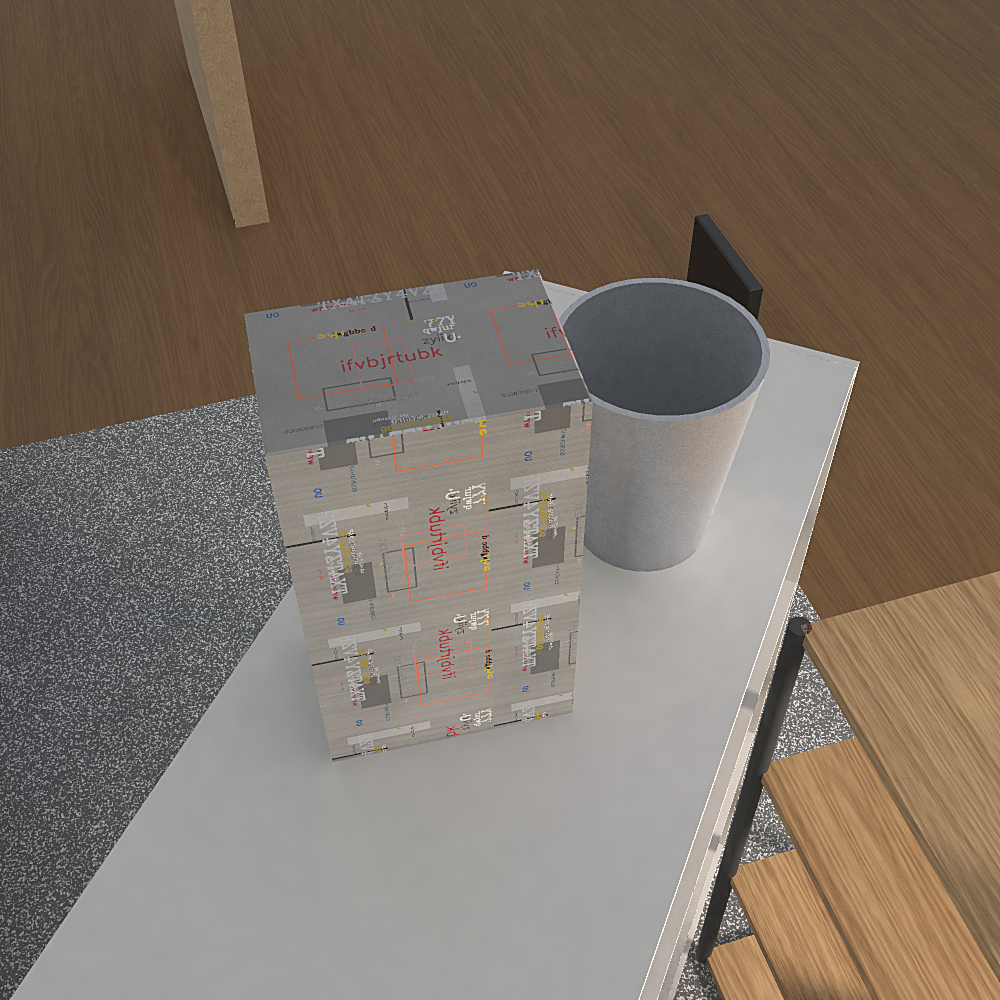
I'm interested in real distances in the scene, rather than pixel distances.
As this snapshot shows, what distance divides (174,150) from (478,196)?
2.766ft

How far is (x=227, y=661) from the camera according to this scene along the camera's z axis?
3.794 ft

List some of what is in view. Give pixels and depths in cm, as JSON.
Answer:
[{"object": "cup", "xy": [664, 374], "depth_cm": 53.3}]

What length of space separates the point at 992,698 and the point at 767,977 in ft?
1.430

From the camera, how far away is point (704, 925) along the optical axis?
36.18 inches

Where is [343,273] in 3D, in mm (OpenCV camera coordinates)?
(-371, -537, 2884)

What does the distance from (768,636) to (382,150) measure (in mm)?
2743

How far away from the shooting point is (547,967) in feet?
1.378

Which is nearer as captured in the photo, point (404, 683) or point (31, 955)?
point (404, 683)

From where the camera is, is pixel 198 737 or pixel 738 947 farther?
pixel 738 947

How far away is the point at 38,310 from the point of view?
2.803 meters

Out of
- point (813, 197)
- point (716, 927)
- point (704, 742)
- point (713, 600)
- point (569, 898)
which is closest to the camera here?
point (569, 898)

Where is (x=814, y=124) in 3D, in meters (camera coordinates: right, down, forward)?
(0.853, -1.018, 3.299)

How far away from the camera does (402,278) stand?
2869 mm

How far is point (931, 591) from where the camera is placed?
2.133 feet

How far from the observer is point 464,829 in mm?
455

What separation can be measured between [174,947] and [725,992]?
627 mm

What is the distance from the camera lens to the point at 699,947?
0.947 m
